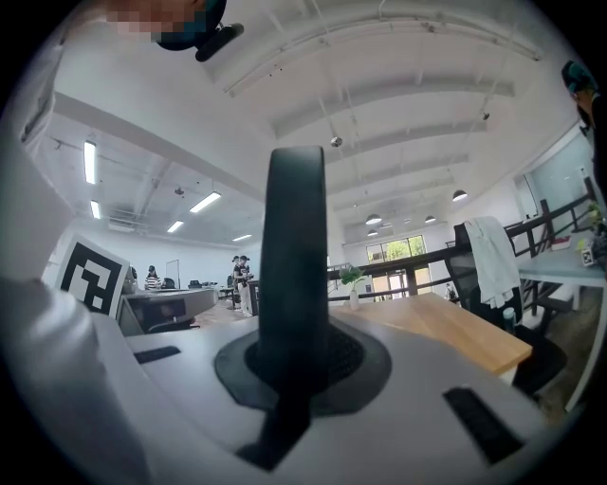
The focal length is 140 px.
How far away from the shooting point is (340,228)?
6.259 m

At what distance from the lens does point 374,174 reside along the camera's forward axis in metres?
4.092

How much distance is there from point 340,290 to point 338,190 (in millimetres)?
3378

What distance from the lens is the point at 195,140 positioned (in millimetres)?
1058

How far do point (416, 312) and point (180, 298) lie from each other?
0.849 m

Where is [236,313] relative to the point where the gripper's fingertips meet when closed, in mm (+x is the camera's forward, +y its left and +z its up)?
(3568, 2045, -2123)

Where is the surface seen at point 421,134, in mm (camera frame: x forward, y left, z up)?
(2392, -2718, 2468)

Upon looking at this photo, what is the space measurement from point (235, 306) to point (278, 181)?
5.361 meters

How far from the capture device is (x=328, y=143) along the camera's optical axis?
9.421ft

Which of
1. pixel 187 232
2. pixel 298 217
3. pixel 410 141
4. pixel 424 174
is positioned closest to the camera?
pixel 298 217

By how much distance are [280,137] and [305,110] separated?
0.691 m

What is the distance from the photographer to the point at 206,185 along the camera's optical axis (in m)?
3.417

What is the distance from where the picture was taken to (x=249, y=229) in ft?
20.573

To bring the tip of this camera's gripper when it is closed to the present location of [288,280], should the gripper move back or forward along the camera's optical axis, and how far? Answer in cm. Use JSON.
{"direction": "back", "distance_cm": 5.0}

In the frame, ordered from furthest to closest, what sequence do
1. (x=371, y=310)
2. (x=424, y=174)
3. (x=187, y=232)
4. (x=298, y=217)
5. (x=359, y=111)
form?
(x=187, y=232) > (x=424, y=174) > (x=359, y=111) > (x=371, y=310) > (x=298, y=217)

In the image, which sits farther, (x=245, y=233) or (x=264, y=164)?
(x=245, y=233)

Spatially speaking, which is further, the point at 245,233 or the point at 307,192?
the point at 245,233

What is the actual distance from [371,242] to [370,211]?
1309mm

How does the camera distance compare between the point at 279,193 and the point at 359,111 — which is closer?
the point at 279,193

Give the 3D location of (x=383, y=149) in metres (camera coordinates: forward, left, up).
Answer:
(3.012, -1.934, 2.264)

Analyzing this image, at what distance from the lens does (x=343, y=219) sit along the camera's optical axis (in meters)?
6.158

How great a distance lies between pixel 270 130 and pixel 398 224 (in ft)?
19.206

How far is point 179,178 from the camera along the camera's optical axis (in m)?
2.864

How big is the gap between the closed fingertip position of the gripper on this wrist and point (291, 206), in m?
0.081

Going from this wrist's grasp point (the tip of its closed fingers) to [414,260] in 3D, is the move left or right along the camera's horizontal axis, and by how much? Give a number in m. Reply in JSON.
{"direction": "right", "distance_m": 0.800}

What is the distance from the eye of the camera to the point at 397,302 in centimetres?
80.9

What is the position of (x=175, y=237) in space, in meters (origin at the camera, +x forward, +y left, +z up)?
(4.322, 4.962, 0.059)
